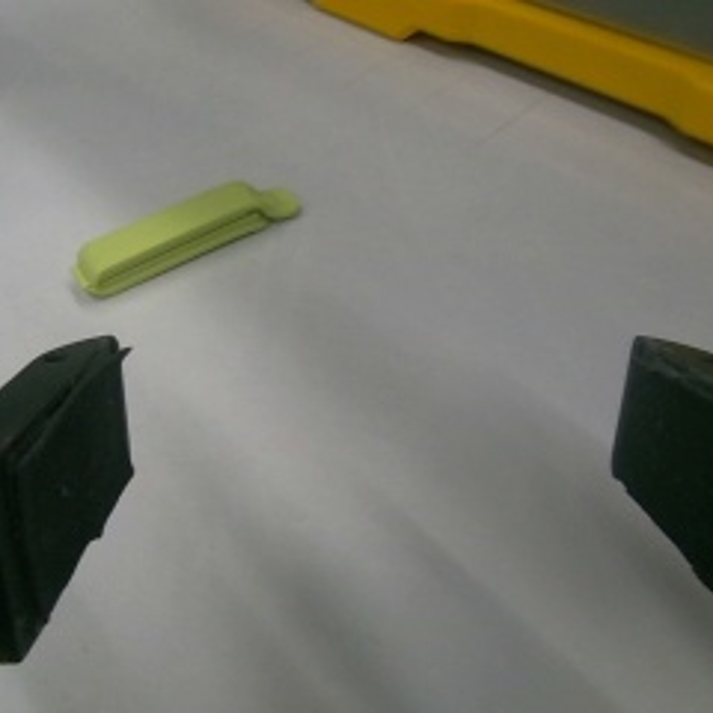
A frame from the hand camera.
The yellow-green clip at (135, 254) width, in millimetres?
around 17 millimetres
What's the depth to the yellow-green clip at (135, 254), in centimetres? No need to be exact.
around 17 centimetres
